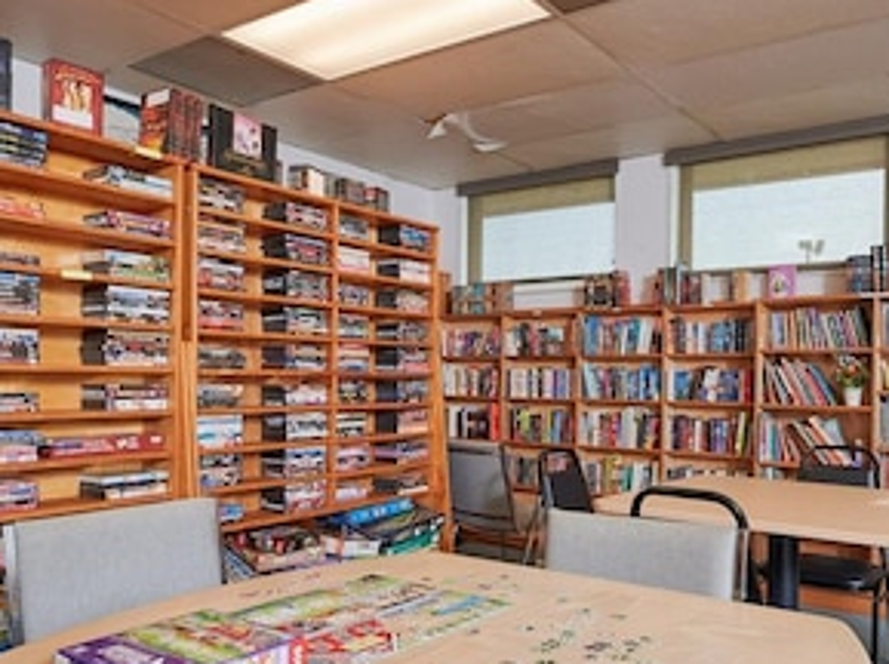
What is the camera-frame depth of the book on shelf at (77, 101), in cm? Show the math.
Edge pixels: (74, 63), (74, 129)
Physical size across the view: about 22.5 cm
Size in pixels = 129 - 63 = 66 px
Focal length: about 770 px
Depth = focal length * physical size / size in pixels = 770 * 22.5 / 66 = 262.5 cm
